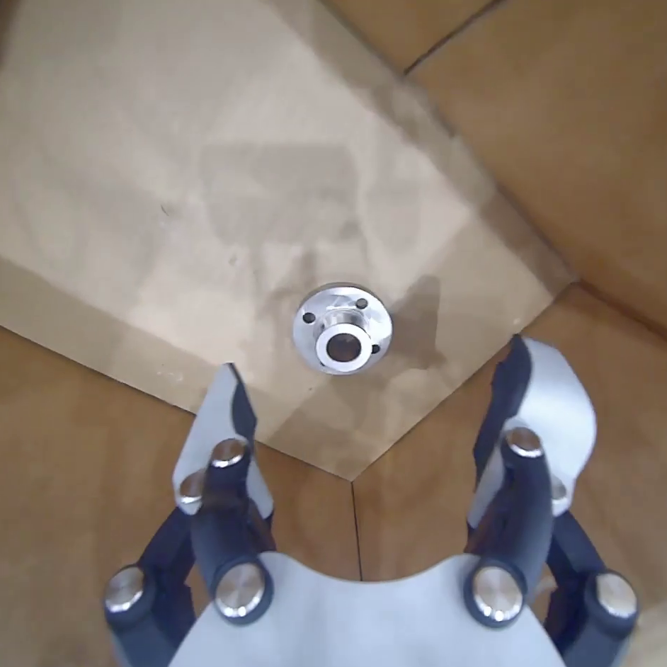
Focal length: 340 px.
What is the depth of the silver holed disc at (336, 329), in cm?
19.2
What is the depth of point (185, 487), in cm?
7.9
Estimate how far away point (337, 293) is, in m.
0.183
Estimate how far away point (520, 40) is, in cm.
6.9
